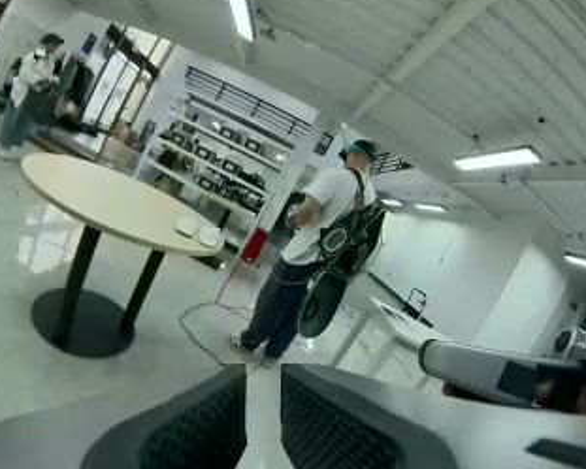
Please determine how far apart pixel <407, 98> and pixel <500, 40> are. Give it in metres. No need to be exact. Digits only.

2.0

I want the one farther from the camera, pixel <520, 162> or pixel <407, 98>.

pixel <407, 98>

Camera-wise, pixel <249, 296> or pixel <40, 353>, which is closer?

pixel <40, 353>

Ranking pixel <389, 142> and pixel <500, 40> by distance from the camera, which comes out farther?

pixel <389, 142>

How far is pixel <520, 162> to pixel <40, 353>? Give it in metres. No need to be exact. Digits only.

4.7

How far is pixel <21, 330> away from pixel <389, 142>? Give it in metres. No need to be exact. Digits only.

6.3

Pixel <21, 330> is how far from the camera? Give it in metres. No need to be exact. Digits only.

1.2

